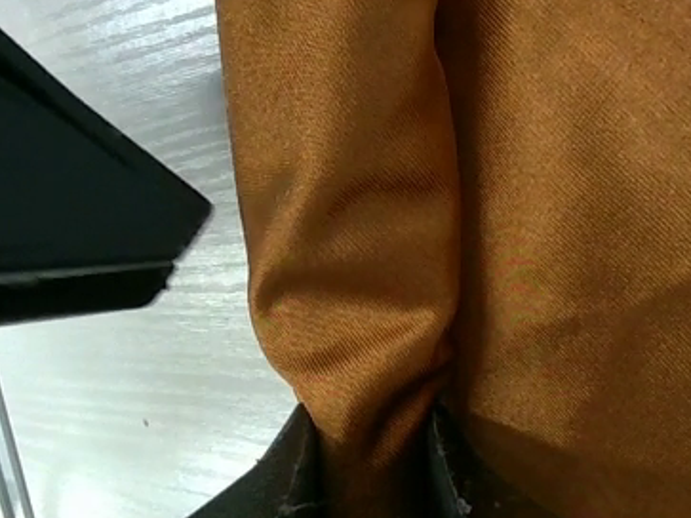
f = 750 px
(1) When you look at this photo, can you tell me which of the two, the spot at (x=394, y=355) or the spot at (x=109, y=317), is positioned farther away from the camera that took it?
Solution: the spot at (x=109, y=317)
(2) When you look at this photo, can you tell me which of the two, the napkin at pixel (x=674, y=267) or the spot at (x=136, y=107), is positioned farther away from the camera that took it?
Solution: the spot at (x=136, y=107)
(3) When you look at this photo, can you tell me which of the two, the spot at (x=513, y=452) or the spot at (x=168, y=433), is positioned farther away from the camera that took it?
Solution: the spot at (x=168, y=433)
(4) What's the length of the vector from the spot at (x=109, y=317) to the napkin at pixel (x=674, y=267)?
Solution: 16.4 cm
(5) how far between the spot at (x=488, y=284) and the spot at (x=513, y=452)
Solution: 3.1 cm
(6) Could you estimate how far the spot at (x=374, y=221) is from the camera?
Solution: 12.2 cm
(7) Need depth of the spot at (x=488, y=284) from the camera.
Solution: 12.9 cm
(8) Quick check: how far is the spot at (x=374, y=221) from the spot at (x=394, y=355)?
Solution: 2.2 cm
